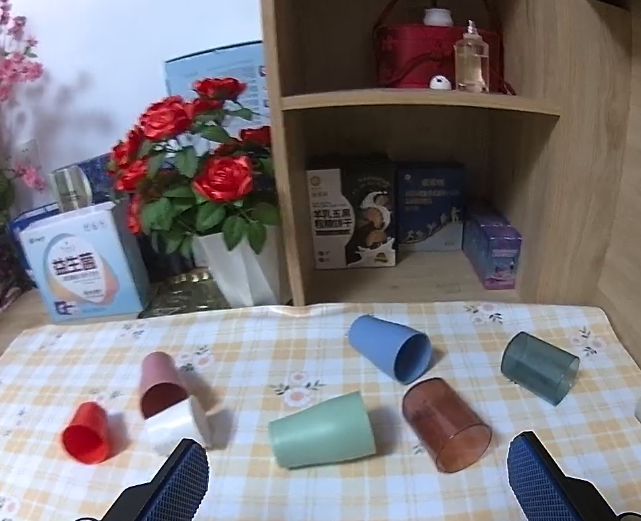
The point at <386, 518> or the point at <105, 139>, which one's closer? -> the point at <386, 518>
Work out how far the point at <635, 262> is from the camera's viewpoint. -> 51cm
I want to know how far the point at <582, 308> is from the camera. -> 61cm
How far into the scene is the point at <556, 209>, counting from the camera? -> 58cm
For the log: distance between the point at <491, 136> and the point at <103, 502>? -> 96cm
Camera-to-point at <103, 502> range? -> 37cm
